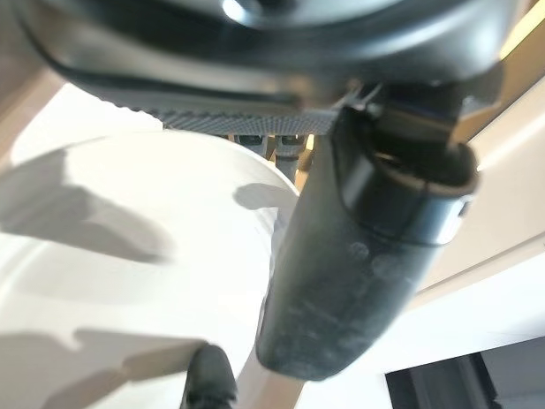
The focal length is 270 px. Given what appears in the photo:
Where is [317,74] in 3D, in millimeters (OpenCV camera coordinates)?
(8, -24, 50)

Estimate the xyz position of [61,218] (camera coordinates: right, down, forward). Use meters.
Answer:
(-0.089, 0.006, 0.119)

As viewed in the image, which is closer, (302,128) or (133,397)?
(302,128)

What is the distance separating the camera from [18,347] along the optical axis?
0.339 ft

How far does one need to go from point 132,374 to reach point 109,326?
0.077 feet

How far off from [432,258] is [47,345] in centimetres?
14.3

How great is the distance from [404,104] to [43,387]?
147 millimetres

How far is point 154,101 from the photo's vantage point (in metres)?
0.063

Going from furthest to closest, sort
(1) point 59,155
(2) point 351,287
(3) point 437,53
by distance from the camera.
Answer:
(1) point 59,155 → (2) point 351,287 → (3) point 437,53

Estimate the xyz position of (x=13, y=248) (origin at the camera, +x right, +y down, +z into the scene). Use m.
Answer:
(-0.105, 0.018, 0.113)

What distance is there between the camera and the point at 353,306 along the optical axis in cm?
6.9

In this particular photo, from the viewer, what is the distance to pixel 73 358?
0.365 feet

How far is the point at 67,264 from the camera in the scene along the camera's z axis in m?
0.123

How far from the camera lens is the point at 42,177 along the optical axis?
0.112 m

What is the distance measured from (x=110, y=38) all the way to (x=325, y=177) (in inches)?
1.83

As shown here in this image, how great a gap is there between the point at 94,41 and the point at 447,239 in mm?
78

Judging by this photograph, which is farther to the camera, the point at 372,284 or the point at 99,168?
the point at 99,168

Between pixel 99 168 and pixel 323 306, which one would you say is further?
pixel 99 168

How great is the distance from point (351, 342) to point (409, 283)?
0.028 m

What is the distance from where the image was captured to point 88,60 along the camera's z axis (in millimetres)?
51

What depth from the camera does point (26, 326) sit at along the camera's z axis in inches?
4.28

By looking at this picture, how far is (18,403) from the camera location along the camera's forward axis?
9.2 cm

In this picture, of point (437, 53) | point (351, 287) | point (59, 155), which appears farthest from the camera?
point (59, 155)
